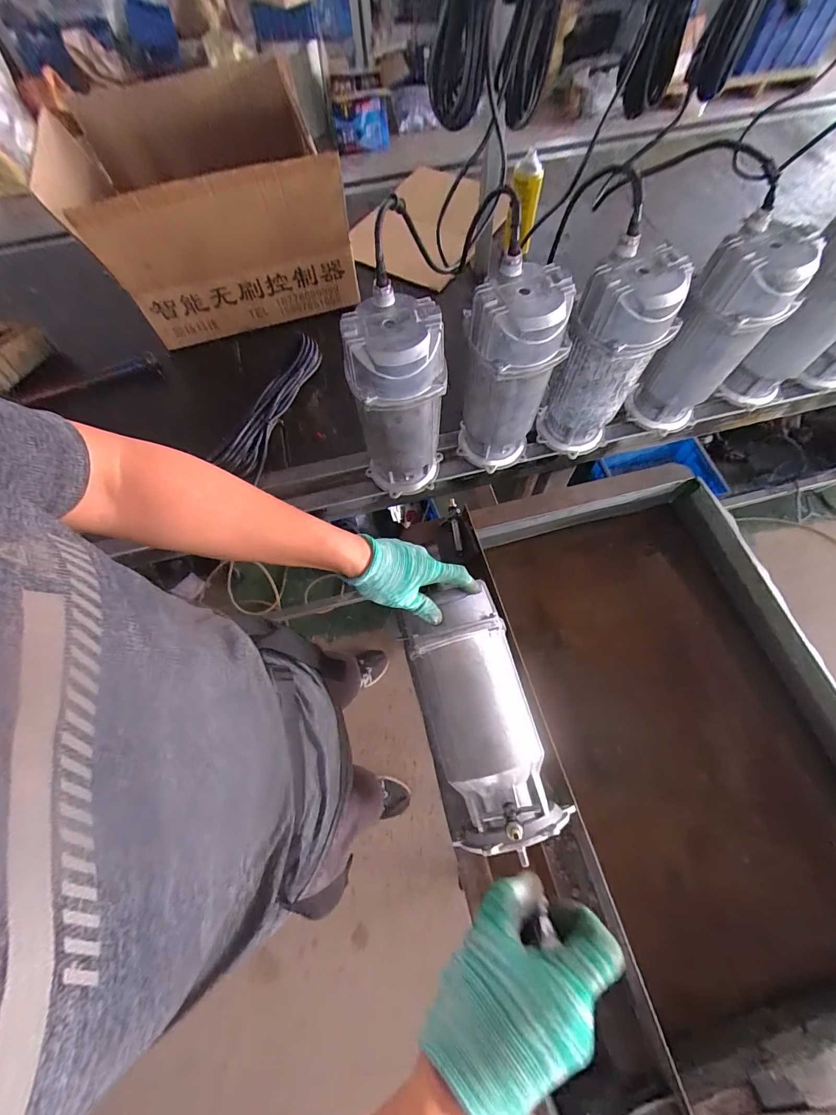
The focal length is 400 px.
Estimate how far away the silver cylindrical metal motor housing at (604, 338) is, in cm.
62.2
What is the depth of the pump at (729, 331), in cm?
63.6
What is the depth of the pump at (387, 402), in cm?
59.7
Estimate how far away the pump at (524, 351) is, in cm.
61.5
